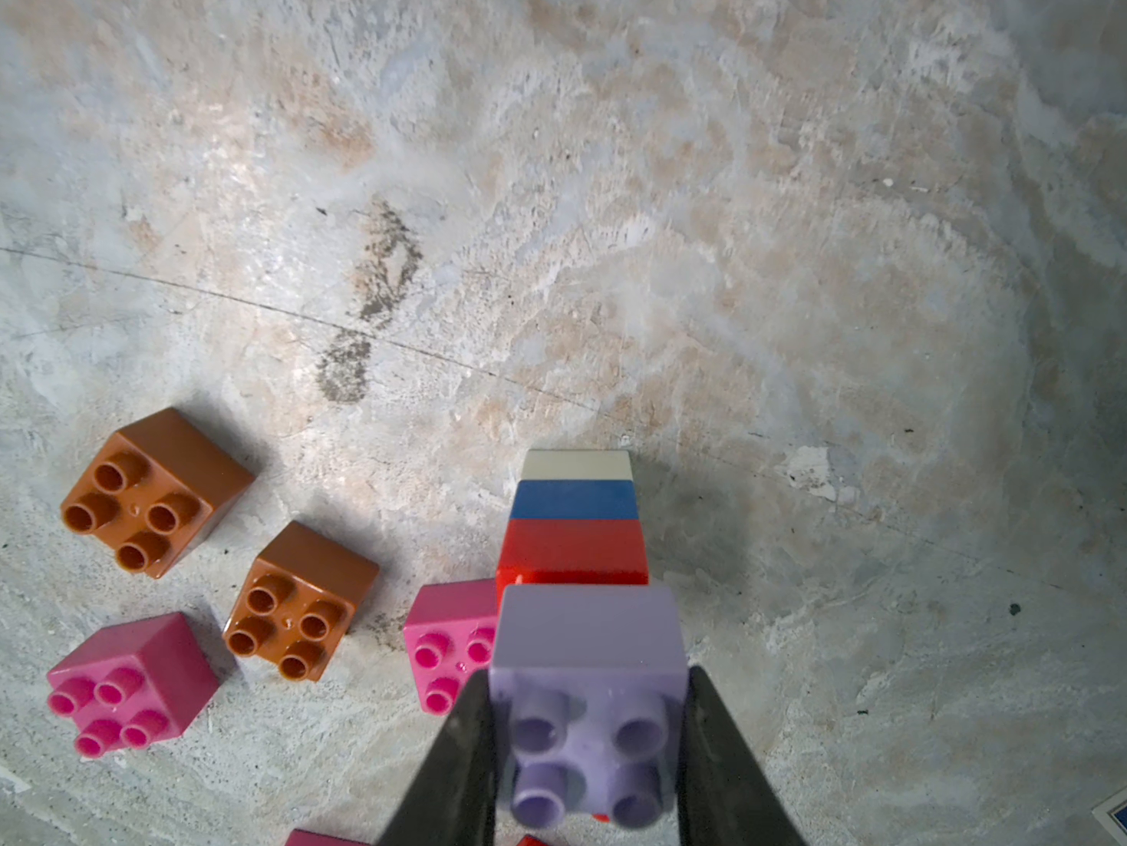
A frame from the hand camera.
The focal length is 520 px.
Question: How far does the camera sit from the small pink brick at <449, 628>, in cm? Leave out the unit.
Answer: 15.5

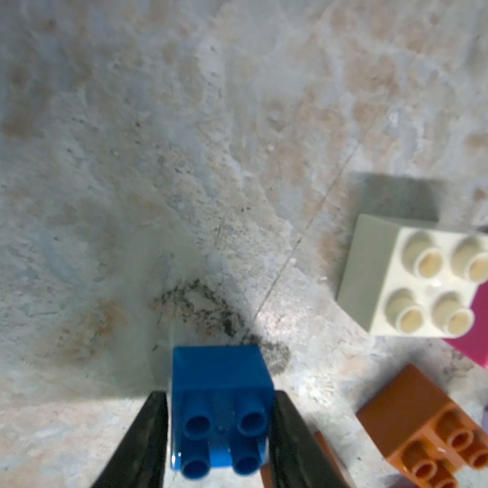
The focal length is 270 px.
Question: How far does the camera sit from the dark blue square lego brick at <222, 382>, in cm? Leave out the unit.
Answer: 8.4

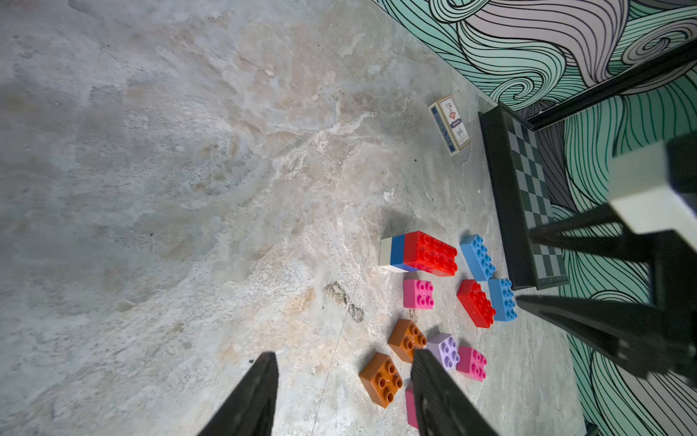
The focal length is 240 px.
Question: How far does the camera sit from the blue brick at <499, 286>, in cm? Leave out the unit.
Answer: 41.0

